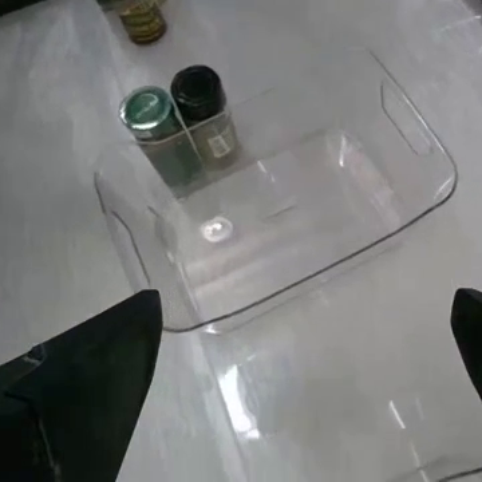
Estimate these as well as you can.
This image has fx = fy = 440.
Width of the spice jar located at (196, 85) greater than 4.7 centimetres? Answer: No.
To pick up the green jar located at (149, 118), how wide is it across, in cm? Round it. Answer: 4 centimetres.
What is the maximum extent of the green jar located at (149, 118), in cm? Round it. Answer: 10 centimetres.
